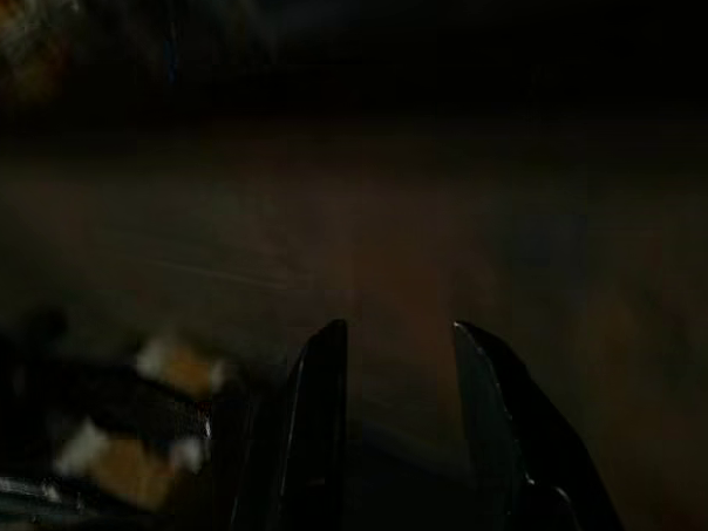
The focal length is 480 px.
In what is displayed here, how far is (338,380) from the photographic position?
0.279ft

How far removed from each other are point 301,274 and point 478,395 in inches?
16.52

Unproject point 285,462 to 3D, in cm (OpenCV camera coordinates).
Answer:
(-1.0, 2.9, 6.9)

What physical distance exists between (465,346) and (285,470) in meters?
0.048

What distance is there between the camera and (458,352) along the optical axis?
105 mm

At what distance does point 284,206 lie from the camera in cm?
41.8

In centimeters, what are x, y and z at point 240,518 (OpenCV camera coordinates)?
(-1.6, 3.5, 6.5)

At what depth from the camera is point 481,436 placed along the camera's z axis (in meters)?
0.084

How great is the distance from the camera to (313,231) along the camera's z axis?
1.402ft

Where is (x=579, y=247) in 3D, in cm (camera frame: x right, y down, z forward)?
(14.0, -1.1, 28.8)

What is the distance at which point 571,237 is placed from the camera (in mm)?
284

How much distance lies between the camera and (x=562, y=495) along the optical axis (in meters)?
0.065

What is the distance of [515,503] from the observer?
0.221 feet

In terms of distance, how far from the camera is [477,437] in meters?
0.086
